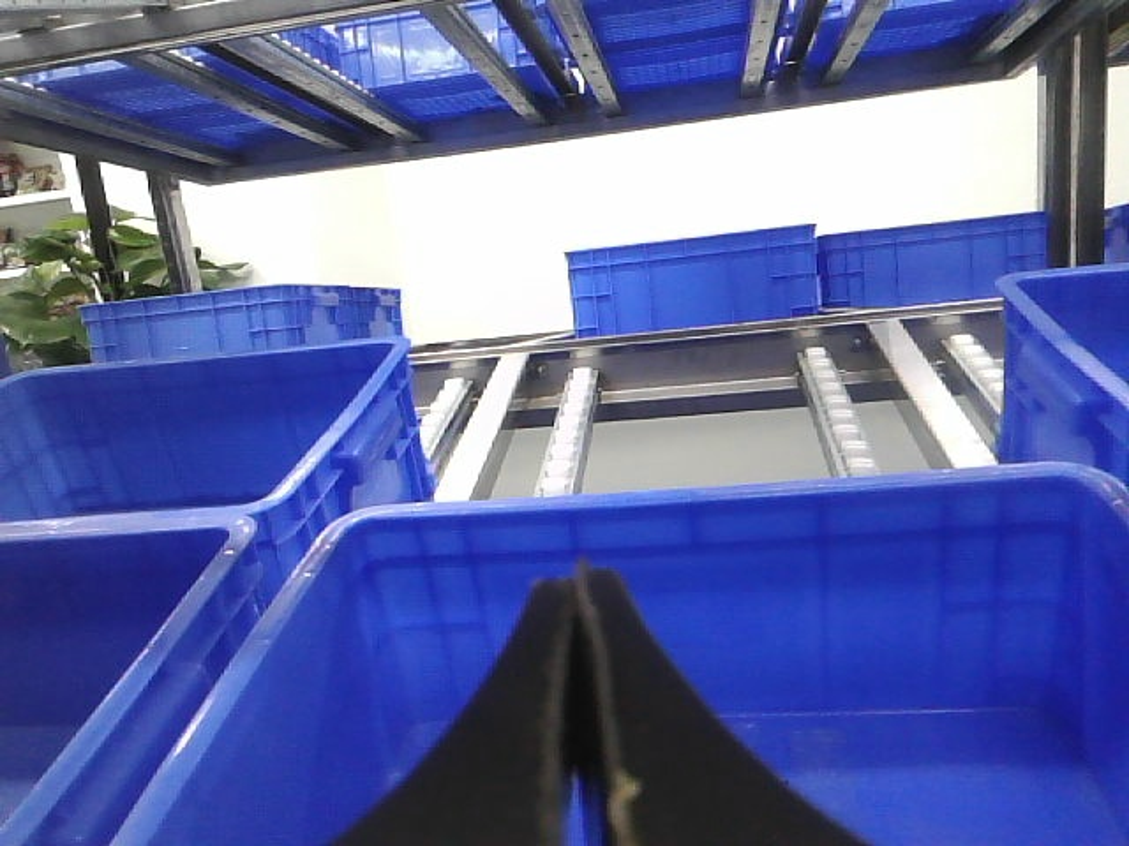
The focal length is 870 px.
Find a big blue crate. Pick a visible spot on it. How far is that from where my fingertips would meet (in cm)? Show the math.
Where the fingertips would meet: at (581, 641), depth ≈ 11.7 cm
Big blue crate: at (738, 277), depth ≈ 151.6 cm
Ahead = object depth - fingertip depth = 151.6 - 11.7 = 139.9 cm
Right of the fingertips ≈ 30.9 cm
Down from the fingertips ≈ -25.1 cm
Total distance = √(ahead² + right² + down²) = √(139.9² + 30.9² + (-25.1)²) = 145.5 cm
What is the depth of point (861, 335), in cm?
113.4
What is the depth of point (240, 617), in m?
0.502
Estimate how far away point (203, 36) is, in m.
1.161
